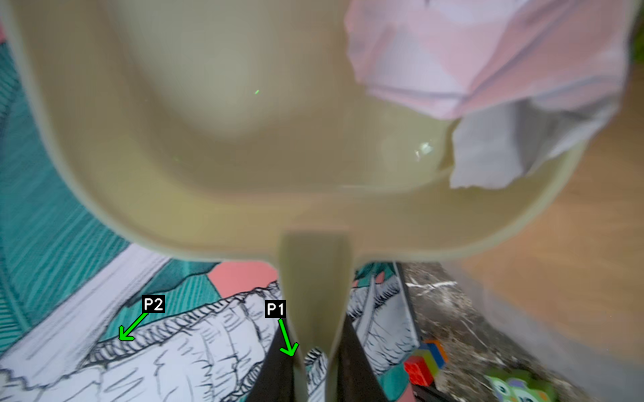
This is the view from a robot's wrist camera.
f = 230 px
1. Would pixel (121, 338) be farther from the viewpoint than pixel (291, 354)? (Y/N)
Y.
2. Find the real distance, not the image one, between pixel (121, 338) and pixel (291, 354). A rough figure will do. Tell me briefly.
The vector from pixel (121, 338) to pixel (291, 354) has a length of 12 in.
